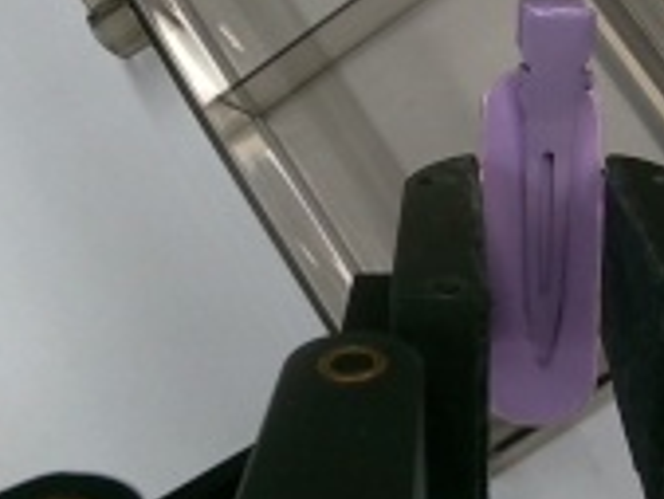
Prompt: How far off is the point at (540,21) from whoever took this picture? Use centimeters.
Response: Its depth is about 8.6 centimeters.

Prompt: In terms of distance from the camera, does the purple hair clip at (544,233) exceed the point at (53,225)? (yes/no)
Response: No

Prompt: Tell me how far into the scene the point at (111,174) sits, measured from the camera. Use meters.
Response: Roughly 0.172 meters.

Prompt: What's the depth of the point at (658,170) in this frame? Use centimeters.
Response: I'd estimate 9.1 centimeters.

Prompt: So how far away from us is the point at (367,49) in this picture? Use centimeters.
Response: Looks like 15.7 centimeters.

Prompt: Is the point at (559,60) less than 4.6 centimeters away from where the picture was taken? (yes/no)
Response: No

